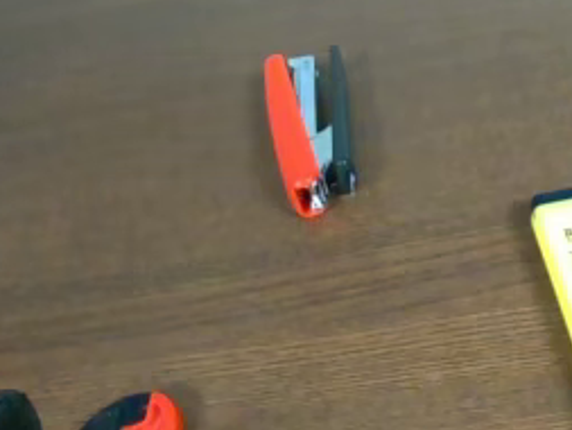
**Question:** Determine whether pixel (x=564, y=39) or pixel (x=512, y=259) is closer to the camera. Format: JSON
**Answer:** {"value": "pixel (x=512, y=259)"}

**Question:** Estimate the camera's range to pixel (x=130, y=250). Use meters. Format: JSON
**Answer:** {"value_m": 0.337}

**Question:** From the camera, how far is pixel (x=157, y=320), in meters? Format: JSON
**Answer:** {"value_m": 0.305}

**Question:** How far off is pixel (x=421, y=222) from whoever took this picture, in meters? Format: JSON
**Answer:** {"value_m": 0.300}

